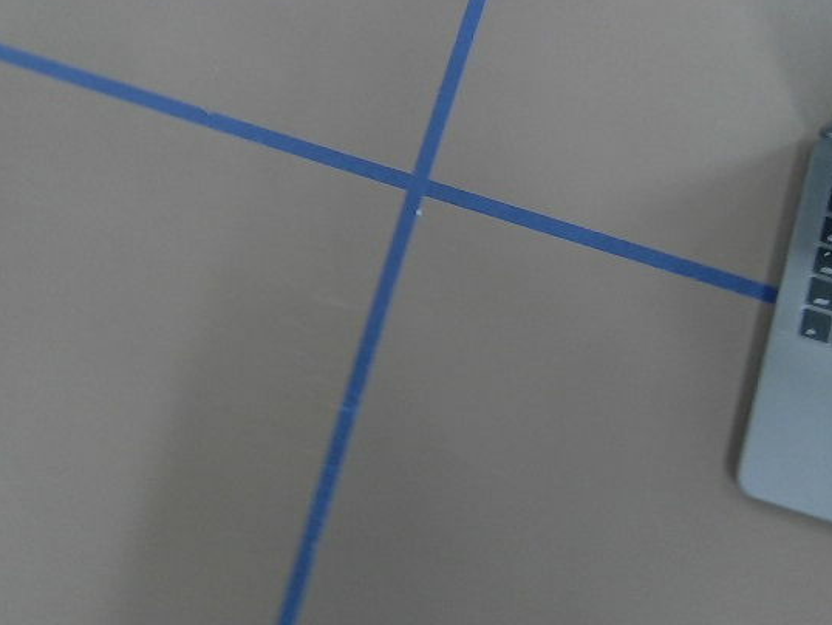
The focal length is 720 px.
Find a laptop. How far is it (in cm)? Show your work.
Position in the image: (814, 458)
Edge pixels: (812, 152), (812, 515)
Size in the image = 515 - 152 = 363 px
Physical size ≈ 20.8 cm
Distance = focal length × physical size / size in the image = 720 × 20.8 / 363 = 41.3 cm
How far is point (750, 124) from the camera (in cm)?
42.5
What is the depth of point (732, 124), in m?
0.426
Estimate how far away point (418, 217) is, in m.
0.428
